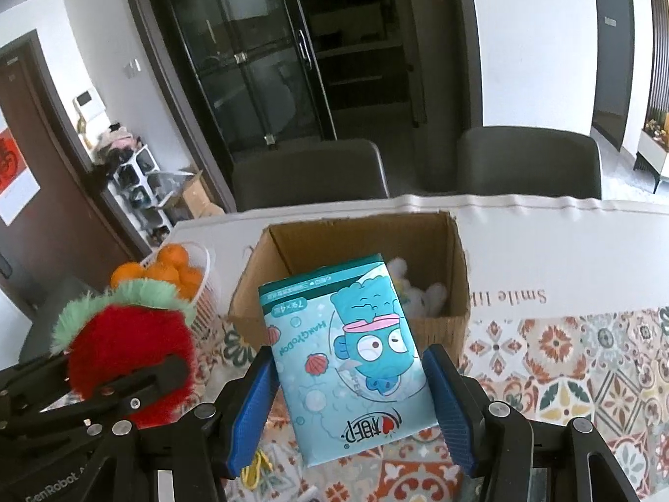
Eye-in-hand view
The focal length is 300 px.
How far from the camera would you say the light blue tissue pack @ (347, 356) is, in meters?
0.100 m
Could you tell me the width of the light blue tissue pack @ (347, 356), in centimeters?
4.8 cm
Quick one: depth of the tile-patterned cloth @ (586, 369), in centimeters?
29.7 cm
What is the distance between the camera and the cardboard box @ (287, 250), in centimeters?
40.2 cm
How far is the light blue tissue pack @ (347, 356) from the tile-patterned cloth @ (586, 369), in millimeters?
386 mm
